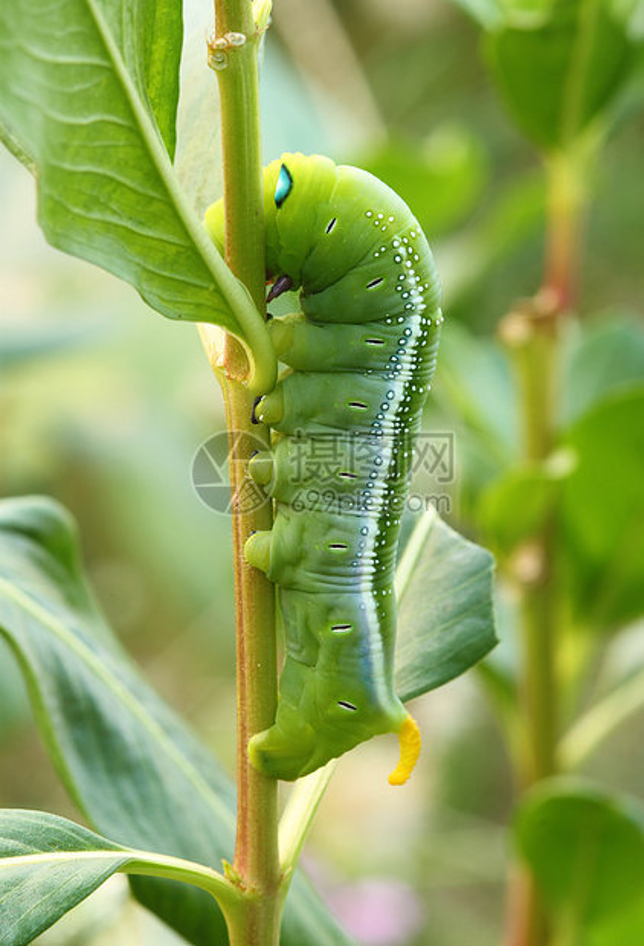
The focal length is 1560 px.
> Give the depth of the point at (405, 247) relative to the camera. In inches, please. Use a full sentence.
Measured from the camera, the point at (405, 247) is 7 in away.
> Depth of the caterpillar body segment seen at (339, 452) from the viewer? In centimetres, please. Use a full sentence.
The z-distance from the camera to the caterpillar body segment seen at (339, 452) is 17 cm.
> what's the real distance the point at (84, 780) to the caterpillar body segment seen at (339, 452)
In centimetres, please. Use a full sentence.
distance from the point at (84, 780) to the caterpillar body segment seen at (339, 452) is roughly 5 cm
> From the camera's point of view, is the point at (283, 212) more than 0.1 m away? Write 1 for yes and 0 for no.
1
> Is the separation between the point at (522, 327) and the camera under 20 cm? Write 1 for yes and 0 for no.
0
